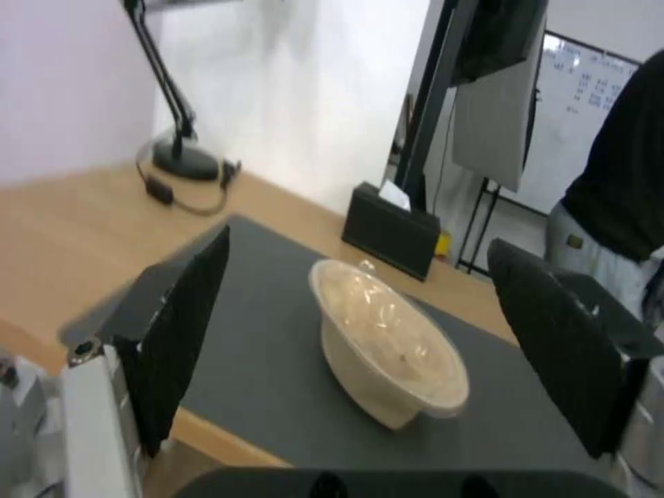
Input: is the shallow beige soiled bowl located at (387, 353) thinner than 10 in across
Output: Yep.
